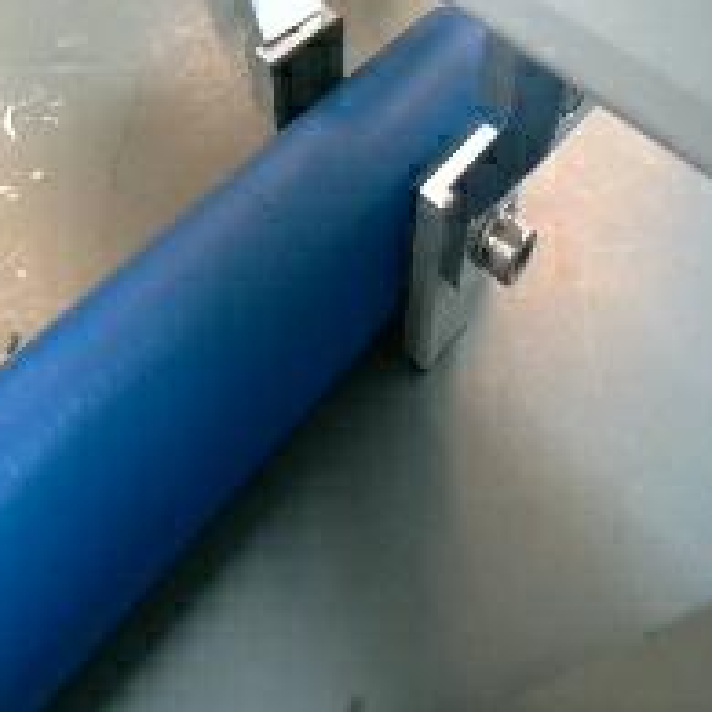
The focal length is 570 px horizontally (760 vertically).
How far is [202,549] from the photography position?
119 millimetres

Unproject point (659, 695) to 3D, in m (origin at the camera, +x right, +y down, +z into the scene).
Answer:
(0.056, 0.047, 0.105)

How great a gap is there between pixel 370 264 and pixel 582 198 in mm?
76

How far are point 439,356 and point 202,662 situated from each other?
0.246 feet

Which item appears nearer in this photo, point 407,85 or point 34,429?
point 34,429

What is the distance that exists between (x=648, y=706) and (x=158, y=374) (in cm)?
10.1

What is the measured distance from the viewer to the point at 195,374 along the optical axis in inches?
4.24

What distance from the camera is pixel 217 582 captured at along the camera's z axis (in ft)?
0.38

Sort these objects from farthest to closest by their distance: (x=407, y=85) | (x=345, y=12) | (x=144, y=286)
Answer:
1. (x=345, y=12)
2. (x=407, y=85)
3. (x=144, y=286)

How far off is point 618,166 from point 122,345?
14.8cm

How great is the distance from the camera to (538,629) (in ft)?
0.36

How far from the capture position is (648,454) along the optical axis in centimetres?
12.9

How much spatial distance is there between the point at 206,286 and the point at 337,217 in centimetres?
3.1

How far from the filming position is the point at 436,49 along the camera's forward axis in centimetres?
14.8

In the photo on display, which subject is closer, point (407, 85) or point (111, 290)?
point (111, 290)

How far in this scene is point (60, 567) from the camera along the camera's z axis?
0.311 ft

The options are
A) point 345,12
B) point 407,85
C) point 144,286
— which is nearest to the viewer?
point 144,286

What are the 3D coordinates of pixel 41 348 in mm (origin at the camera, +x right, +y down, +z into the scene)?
(-60, -1, 106)

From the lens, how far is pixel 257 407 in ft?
0.38

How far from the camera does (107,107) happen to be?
18.9cm

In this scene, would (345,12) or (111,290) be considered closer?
(111,290)

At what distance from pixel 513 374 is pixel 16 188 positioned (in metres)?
0.15

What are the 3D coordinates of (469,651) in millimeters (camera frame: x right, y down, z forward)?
(22, 43, 109)
